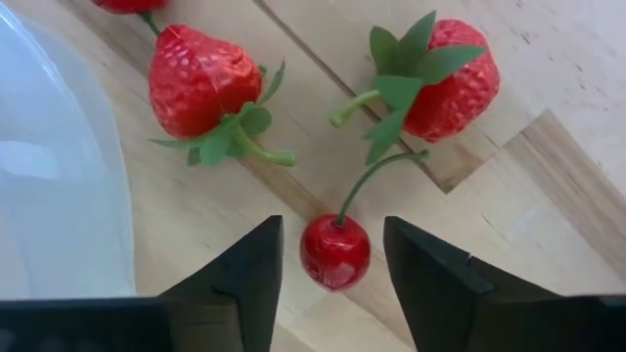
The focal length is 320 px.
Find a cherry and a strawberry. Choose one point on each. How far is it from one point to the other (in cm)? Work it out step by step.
Cherry: at (334, 243), depth ≈ 10.5 cm
Strawberry: at (205, 74), depth ≈ 7.8 cm
Gap across the image ≈ 5.8 cm
Depth gap = 10.5 − 7.8 = 2.7 cm
Distance = √(gap across the image² + depth gap²) = √(5.8² + 2.7²) = 6.4 cm
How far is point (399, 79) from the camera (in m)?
0.076
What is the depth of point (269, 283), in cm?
7.9
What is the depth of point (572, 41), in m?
0.102
